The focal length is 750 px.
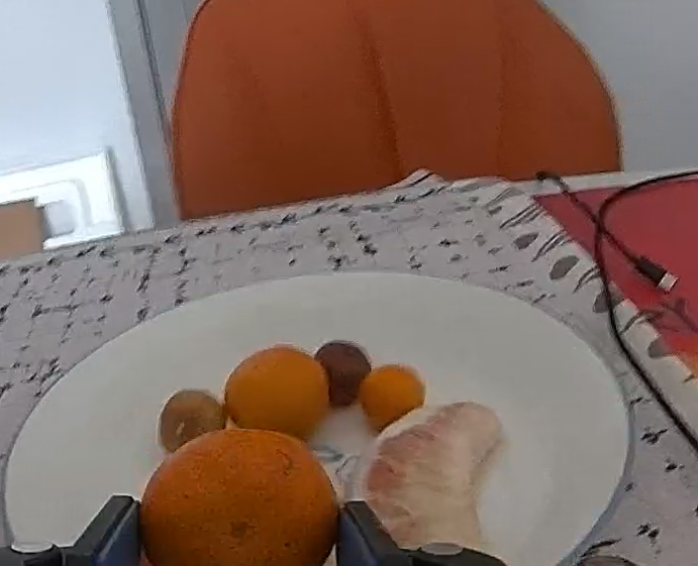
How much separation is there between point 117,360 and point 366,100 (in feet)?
1.853

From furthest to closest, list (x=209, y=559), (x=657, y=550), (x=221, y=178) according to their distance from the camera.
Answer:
(x=221, y=178)
(x=657, y=550)
(x=209, y=559)

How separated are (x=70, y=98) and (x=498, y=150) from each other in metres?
1.176

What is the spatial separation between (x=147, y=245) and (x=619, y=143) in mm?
536

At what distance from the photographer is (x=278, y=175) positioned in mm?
736

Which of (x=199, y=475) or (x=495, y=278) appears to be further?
(x=495, y=278)

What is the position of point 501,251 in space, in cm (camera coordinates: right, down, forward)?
(8.7, -1.8, 42.5)

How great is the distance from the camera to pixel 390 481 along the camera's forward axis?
23.0 centimetres

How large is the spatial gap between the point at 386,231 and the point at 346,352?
175 millimetres

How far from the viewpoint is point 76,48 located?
1.579 meters

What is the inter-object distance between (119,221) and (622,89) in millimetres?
1152

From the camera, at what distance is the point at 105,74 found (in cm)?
161.8

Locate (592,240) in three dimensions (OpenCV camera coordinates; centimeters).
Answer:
(14.2, -2.6, 42.2)

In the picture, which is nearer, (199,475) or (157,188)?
(199,475)

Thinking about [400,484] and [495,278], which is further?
[495,278]

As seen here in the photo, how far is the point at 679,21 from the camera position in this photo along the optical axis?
1.046 meters

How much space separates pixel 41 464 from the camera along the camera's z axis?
23.8 centimetres

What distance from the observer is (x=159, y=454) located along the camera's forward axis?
0.276m

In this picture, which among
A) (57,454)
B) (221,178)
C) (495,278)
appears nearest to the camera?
(57,454)

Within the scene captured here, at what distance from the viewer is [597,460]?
21.8 cm

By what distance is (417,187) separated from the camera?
547mm

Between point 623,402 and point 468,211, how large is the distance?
0.262 m

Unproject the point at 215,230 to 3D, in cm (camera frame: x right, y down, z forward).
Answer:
(-9.1, -3.7, 51.4)
